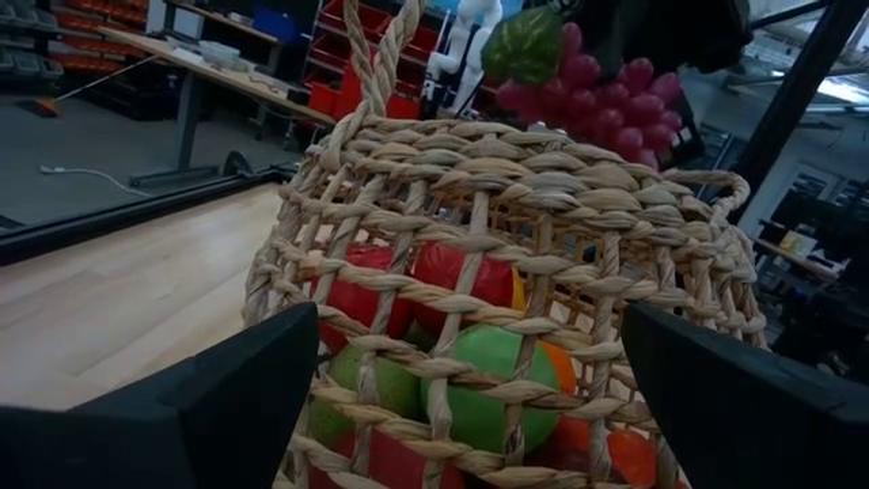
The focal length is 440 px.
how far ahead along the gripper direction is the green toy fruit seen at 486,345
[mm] Approx. 37 mm.
